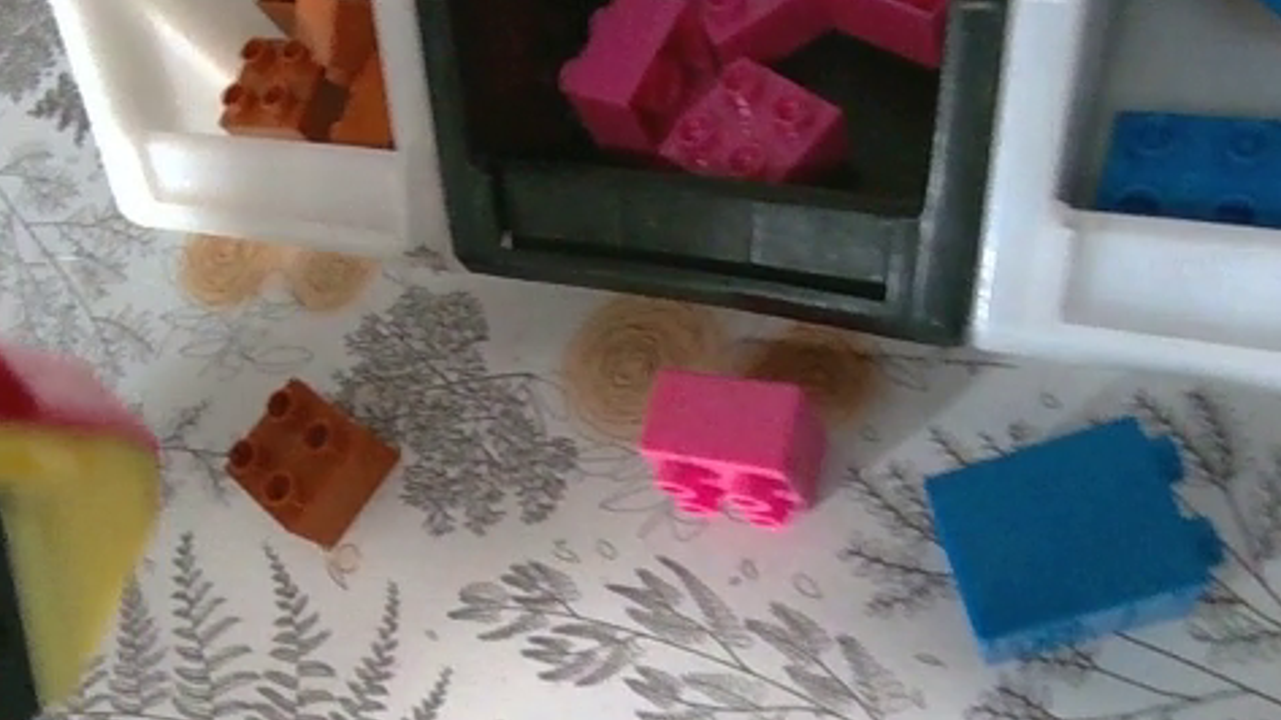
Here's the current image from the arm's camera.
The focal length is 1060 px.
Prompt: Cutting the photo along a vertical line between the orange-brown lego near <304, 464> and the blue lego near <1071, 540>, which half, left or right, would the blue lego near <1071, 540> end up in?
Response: Right.

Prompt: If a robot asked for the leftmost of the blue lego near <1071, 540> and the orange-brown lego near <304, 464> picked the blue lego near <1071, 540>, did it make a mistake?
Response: Yes.

